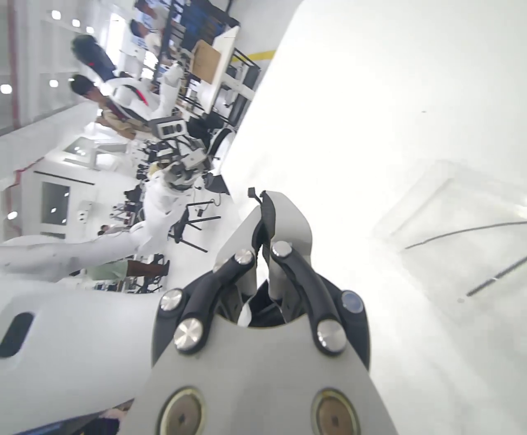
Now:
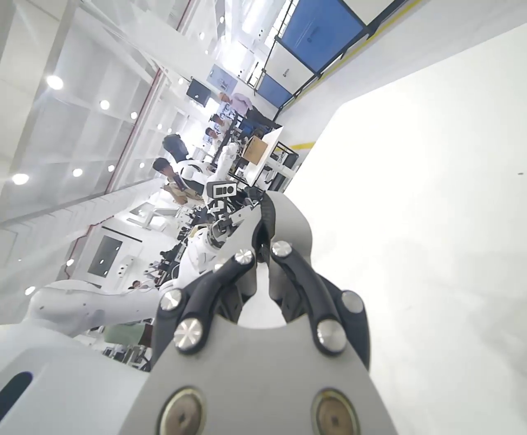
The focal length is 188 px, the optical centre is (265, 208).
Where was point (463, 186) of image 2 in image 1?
[388, 121]
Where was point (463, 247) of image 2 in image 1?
[375, 176]
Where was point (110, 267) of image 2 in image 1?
[67, 214]
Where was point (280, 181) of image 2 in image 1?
[242, 104]
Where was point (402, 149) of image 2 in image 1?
[351, 75]
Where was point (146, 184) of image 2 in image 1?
[72, 112]
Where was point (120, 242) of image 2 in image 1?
[67, 187]
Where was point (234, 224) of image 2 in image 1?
[187, 168]
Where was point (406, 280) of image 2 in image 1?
[334, 204]
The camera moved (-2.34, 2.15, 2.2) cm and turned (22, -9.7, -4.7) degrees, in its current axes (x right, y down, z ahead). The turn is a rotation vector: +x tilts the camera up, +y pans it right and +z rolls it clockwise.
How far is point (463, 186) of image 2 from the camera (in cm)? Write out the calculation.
Same point in image 1: (388, 121)
Lens distortion: small
Corrected for the turn = (388, 121) rotated by (-22, 9.7, 4.7) degrees = (429, 205)
Shift in x = 429 - 463 = -34 px
Pixels from centre = 429 - 265 = 164 px
Depth = (focal length × move right - pixels from centre × move ahead) / shift = (188 × (-2.34) - 164 × 2.2) / (-34) = (-439.92 - 360.8) / (-34) = -800.72 / (-34) = 23.6 cm
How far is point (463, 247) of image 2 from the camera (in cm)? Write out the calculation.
Same point in image 1: (375, 176)
Lens distortion: small
Corrected for the turn = (375, 176) rotated by (-22, 9.7, 4.7) degrees = (425, 262)
Shift in x = 425 - 463 = -38 px
Pixels from centre = 425 - 265 = 160 px
Depth = (focal length × move right - pixels from centre × move ahead) / shift = (188 × (-2.34) - 160 × 2.2) / (-38) = (-439.92 - 352) / (-38) = -791.92 / (-38) = 20.8 cm
